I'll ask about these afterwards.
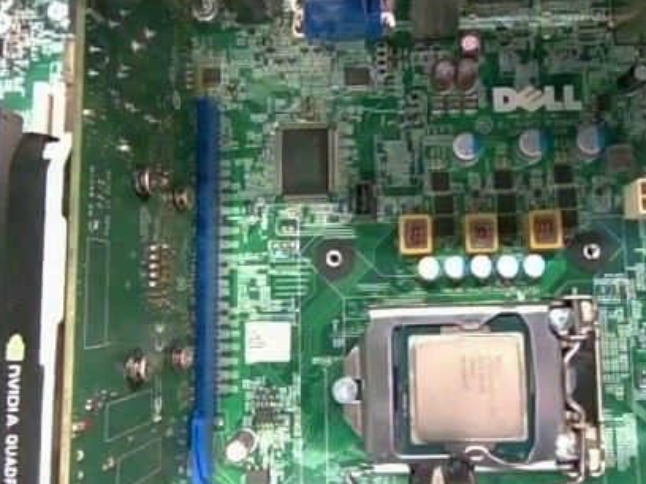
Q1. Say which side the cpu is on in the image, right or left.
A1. right

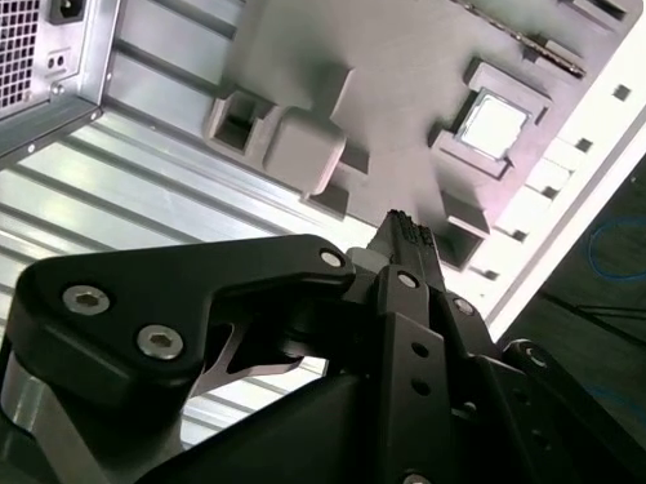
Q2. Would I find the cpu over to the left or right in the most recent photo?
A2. right

